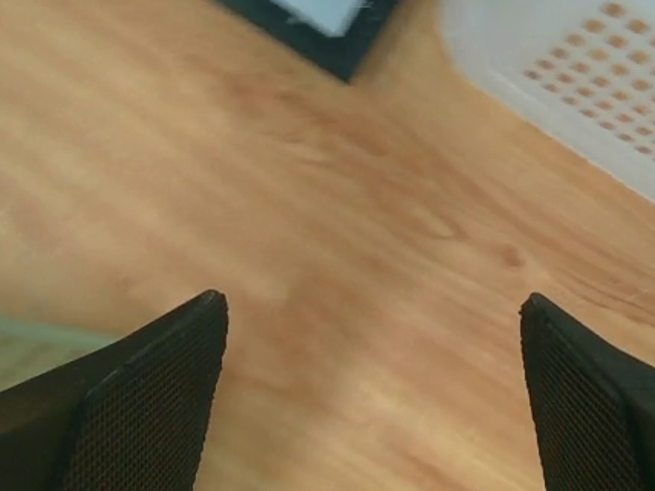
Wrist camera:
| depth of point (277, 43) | 30.0 centimetres |
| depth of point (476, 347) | 31.7 centimetres |
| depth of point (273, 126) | 30.5 centimetres |
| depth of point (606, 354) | 10.3 centimetres |
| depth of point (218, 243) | 31.3 centimetres |
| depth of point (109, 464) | 9.4 centimetres |
